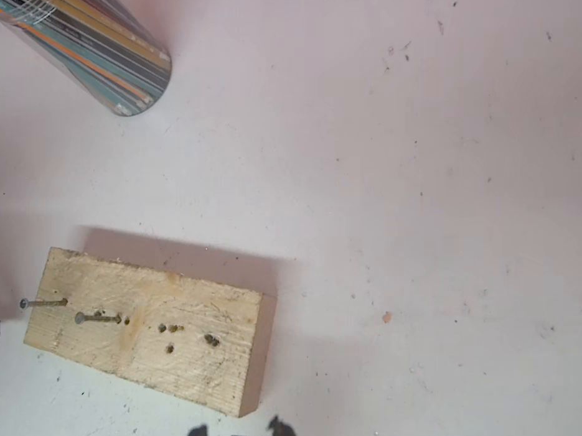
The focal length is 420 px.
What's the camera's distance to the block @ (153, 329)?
Approx. 30.5 centimeters.
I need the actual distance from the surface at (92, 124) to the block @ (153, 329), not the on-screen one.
Approx. 23.4 centimeters.
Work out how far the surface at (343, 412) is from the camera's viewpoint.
Approx. 30.0 centimeters.
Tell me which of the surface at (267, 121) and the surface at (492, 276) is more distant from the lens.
The surface at (267, 121).
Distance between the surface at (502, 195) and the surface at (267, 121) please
Approx. 19.1 centimeters.
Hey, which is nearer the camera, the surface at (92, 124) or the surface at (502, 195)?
The surface at (502, 195).
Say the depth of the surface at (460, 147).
Approx. 32.7 centimeters.
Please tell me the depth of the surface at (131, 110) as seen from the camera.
Approx. 40.3 centimeters.
